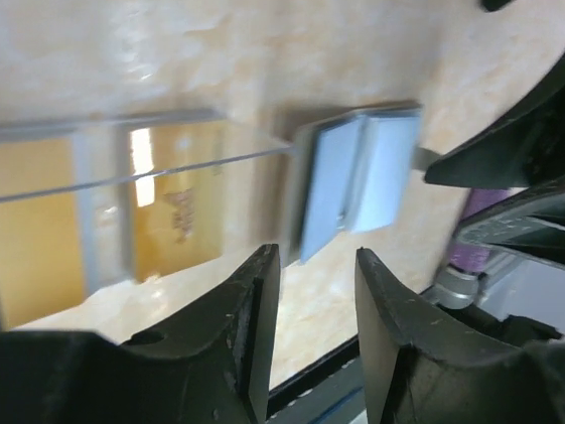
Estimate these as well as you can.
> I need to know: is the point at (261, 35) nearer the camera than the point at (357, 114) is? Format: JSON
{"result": true}
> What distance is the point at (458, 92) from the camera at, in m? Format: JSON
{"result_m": 0.393}
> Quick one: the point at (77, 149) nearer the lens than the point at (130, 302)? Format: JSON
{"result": true}
